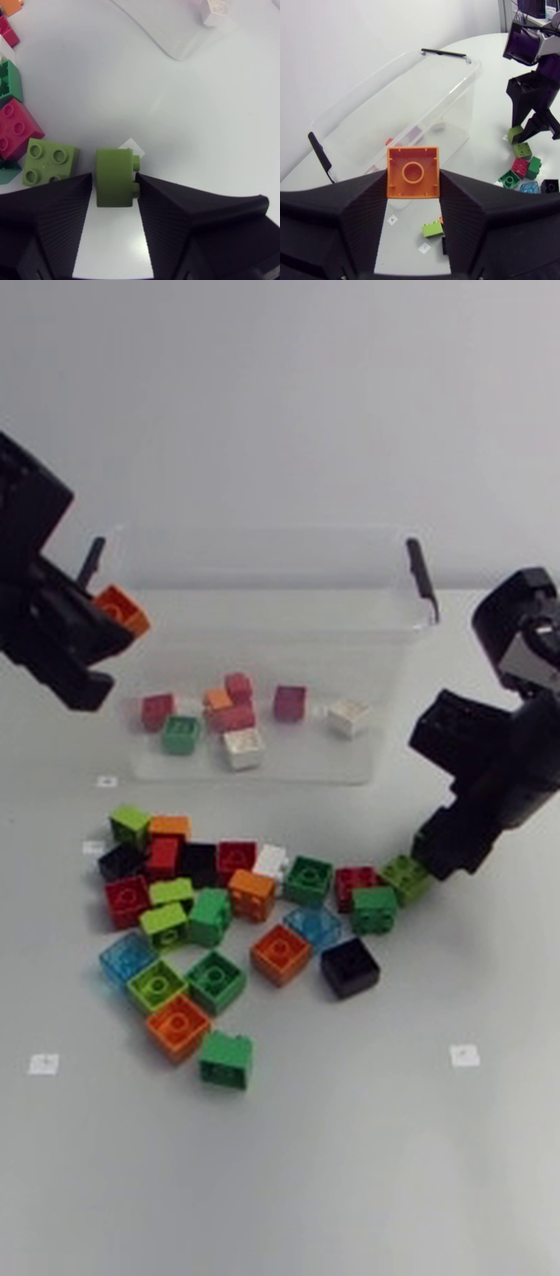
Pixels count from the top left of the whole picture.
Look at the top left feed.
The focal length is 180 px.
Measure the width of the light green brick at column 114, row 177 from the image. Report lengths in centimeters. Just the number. 2
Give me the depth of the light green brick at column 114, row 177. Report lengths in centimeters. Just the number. 9
